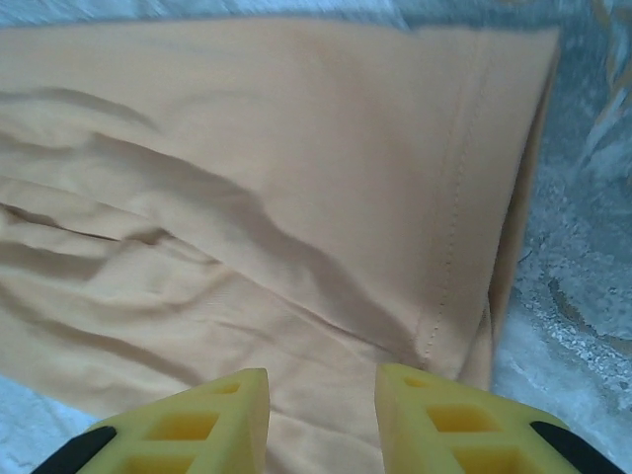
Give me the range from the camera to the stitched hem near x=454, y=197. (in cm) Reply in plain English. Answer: The z-distance from the camera to the stitched hem near x=454, y=197 is 12.4 cm.
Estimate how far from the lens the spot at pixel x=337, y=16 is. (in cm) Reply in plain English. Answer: The spot at pixel x=337, y=16 lies at roughly 13.6 cm from the camera.
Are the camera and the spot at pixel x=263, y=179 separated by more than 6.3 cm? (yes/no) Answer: yes
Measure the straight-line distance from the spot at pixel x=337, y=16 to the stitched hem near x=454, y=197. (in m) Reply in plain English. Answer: The spot at pixel x=337, y=16 and the stitched hem near x=454, y=197 sit about 0.076 m from each other.
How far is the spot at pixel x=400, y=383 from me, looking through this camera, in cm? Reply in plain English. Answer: Relative to the camera, the spot at pixel x=400, y=383 sits at a depth of 7.8 cm.
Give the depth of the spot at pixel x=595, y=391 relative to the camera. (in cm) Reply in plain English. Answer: The camera is separated from the spot at pixel x=595, y=391 by 11.6 cm.
